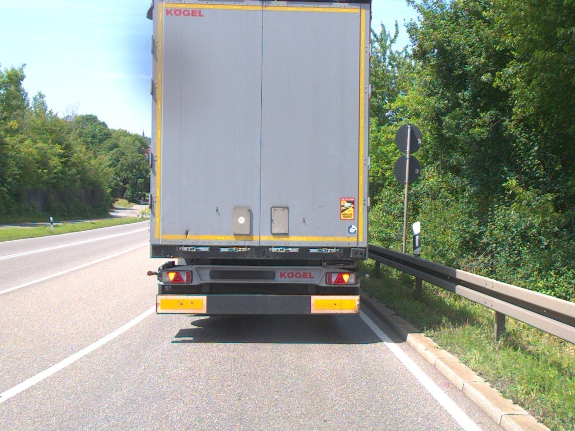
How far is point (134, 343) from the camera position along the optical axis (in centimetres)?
816

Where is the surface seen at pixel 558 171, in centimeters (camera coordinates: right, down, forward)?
(540, -83, 1404)

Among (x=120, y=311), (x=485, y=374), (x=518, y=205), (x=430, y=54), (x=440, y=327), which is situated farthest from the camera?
(x=430, y=54)

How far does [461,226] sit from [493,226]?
5.43ft

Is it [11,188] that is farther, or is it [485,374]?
[11,188]

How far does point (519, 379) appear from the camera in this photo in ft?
20.3

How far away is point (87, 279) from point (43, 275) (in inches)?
52.5

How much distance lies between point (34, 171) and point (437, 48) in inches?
2403

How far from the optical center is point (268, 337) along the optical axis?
8700 millimetres

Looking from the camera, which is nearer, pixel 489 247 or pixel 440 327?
pixel 440 327

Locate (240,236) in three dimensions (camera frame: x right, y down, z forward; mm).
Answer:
(-537, 229, 8120)

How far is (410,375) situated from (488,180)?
9725 mm

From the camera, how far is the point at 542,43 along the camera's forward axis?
11.8m

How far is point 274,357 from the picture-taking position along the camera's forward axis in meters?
7.62

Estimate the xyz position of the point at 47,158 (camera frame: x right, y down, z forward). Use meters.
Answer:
(-24.75, -5.61, 73.26)

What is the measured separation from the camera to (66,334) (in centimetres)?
881

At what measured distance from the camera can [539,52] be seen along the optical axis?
12.4 metres

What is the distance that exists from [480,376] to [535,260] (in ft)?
23.0

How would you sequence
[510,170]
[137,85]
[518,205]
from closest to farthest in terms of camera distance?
[137,85], [518,205], [510,170]

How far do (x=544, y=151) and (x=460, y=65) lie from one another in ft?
9.43

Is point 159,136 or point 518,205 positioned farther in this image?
point 518,205

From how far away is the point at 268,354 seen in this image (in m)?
7.66

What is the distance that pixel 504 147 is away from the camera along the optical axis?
50.4 feet
